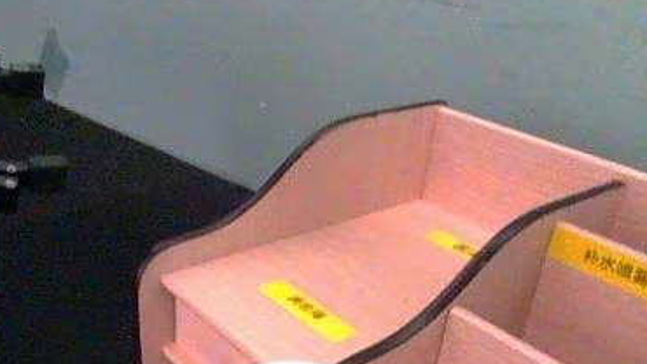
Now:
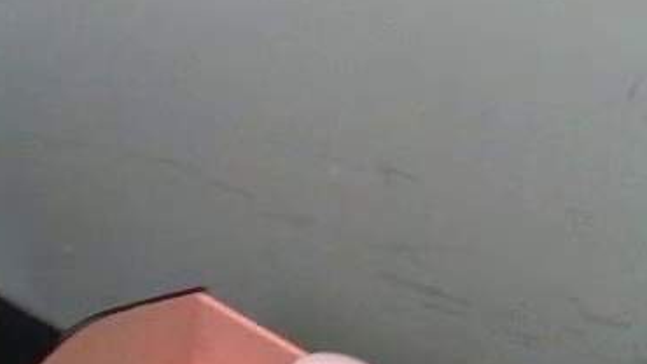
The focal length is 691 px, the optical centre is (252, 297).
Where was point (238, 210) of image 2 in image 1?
[467, 27]
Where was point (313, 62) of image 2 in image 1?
out of view
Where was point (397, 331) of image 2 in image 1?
out of view
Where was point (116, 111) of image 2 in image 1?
out of view
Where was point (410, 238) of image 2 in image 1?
out of view
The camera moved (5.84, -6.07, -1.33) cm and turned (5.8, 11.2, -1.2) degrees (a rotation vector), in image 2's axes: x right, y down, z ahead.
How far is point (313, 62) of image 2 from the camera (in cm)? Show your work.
Same point in image 1: out of view, so can't triangulate
Depth by eye ≈ 40.3 cm
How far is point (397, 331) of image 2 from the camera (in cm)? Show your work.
Same point in image 1: out of view, so can't triangulate
Depth by eye ≈ 41.6 cm
